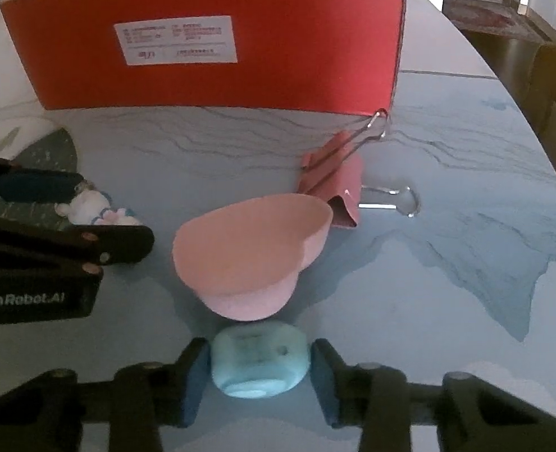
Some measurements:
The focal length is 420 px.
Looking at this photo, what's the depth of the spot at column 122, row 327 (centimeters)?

around 17.2 cm

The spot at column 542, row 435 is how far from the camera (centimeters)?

around 6.1 cm

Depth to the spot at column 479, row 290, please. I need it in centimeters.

around 17.5 cm

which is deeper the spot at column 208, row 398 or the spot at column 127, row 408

the spot at column 208, row 398

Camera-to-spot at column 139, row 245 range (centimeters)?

around 18.2 cm

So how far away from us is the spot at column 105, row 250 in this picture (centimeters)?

around 15.7 cm

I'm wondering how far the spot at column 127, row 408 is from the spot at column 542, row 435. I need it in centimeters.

around 8.5 cm

